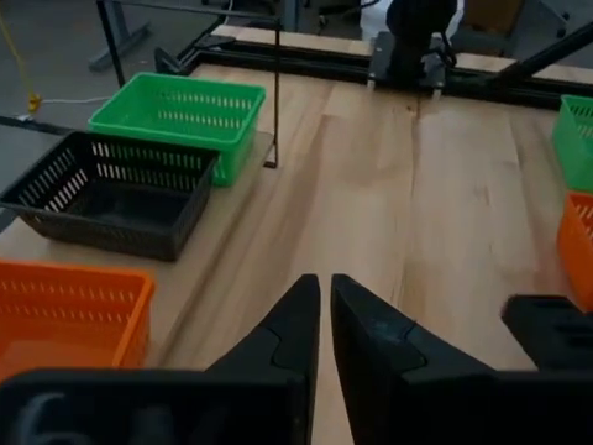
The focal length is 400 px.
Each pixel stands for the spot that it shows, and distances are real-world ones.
1. Next, the distance between the point at (568, 115) and the point at (342, 282).
~0.571 metres
2. Give the depth of the point at (512, 202) relative to the camera.
~0.481 metres
3. closer to camera: the point at (300, 335) or the point at (568, 115)?
The point at (300, 335)
4. i need the depth for the point at (342, 282)
~0.099 metres
5. Work out whether the point at (146, 237) or the point at (523, 279) is the more distant one.
The point at (523, 279)
6. depth from camera for the point at (199, 357)
~0.331 metres
7. Tell me the distance between the point at (523, 279) and the point at (512, 202).
~0.120 metres
8. Work out how far the point at (199, 357) is from the point at (300, 335).
~0.289 metres
